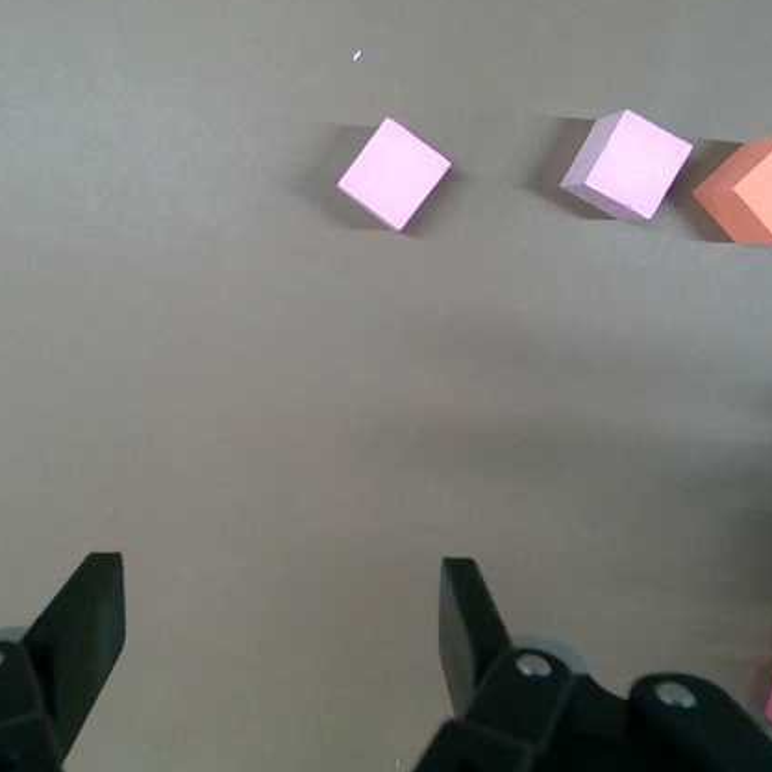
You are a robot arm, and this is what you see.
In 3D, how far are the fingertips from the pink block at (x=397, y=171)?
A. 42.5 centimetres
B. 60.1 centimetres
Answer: A. 42.5 centimetres
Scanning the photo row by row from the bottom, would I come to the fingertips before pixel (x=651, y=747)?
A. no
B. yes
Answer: A. no
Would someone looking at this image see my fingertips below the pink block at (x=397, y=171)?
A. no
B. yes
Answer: B. yes
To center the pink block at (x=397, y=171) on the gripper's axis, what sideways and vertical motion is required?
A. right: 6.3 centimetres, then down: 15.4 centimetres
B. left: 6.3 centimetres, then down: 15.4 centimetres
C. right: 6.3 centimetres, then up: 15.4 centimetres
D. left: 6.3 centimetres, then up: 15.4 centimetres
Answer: C. right: 6.3 centimetres, then up: 15.4 centimetres
